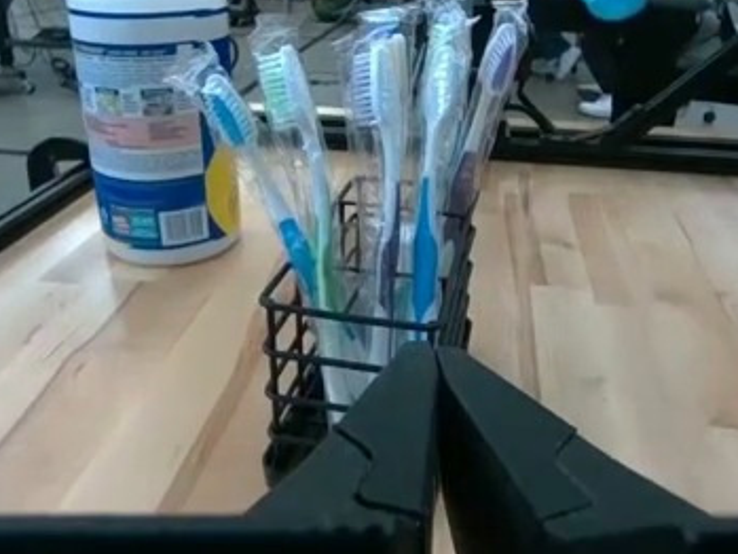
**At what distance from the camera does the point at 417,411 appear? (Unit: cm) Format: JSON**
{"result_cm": 8.1}

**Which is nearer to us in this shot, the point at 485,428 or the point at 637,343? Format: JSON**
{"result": "point at 485,428"}

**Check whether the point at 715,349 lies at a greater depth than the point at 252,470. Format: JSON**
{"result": true}

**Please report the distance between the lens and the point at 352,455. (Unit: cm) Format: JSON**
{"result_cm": 7.0}

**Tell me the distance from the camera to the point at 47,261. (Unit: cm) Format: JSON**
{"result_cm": 51.0}

